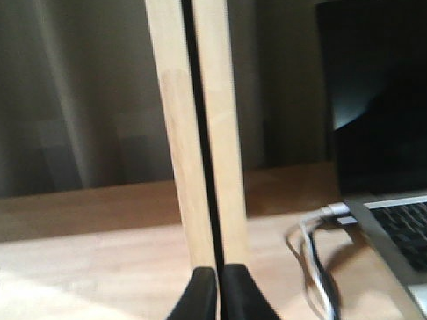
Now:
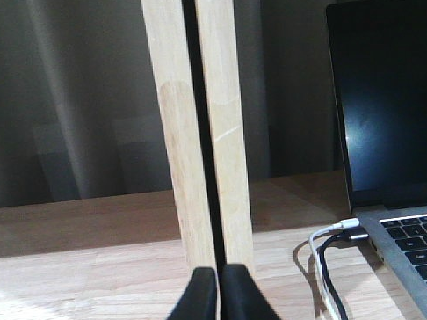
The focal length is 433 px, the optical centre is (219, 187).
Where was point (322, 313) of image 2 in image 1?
[311, 289]
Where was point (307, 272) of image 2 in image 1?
[298, 253]
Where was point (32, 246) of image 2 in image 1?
[38, 232]
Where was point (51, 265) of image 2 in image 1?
[57, 249]
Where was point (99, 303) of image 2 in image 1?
[104, 282]
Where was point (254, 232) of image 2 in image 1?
[248, 216]
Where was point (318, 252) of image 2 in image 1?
[309, 236]
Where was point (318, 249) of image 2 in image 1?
[309, 233]
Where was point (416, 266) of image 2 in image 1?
[400, 248]
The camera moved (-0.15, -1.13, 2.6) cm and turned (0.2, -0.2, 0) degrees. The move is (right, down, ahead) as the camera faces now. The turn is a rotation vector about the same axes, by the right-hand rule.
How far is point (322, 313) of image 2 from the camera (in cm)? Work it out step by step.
In image 1: (311, 289)
Lens distortion: small
With the camera's turn undone = (311, 289) rotated by (-0.2, 0.2, 0) degrees = (313, 291)
Shift in y = 291 − 313 = -22 px
Pixels from centre = 291 − 187 = 104 px
Depth = (focal length × move down − pixels from centre × move ahead) / shift = (433 × (-1.13) − 104 × 2.6) / (-22) = (-489.29 − 270.4) / (-22) = -759.69 / (-22) = 34.5 cm
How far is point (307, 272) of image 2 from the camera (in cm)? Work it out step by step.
In image 1: (298, 253)
Lens distortion: small
With the camera's turn undone = (298, 253) rotated by (-0.2, 0.2, 0) degrees = (300, 255)
Shift in y = 255 − 272 = -17 px
Pixels from centre = 255 − 187 = 68 px
Depth = (focal length × move down − pixels from centre × move ahead) / shift = (433 × (-1.13) − 68 × 2.6) / (-17) = (-489.29 − 176.8) / (-17) = -666.09 / (-17) = 39.2 cm
